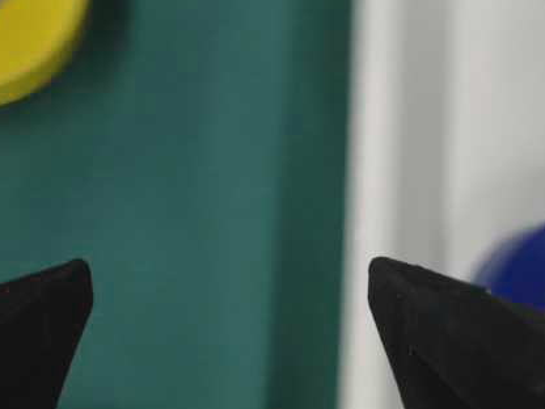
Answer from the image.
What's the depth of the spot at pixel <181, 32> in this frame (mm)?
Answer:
255 millimeters
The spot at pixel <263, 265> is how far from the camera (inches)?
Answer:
9.8 inches
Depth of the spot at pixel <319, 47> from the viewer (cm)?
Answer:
26.4 centimeters
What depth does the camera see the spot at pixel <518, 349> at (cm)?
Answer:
10.0 centimeters
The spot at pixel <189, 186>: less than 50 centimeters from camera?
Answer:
Yep
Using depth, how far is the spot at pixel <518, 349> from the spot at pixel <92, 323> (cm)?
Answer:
15.8 centimeters
